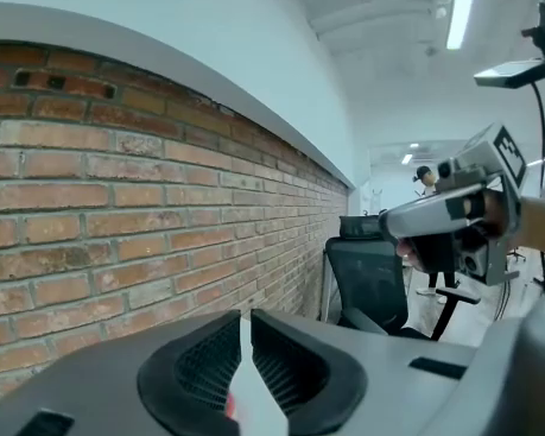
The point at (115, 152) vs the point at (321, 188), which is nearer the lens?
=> the point at (115, 152)
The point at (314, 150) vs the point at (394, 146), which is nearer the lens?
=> the point at (314, 150)
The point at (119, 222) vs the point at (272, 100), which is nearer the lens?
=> the point at (119, 222)
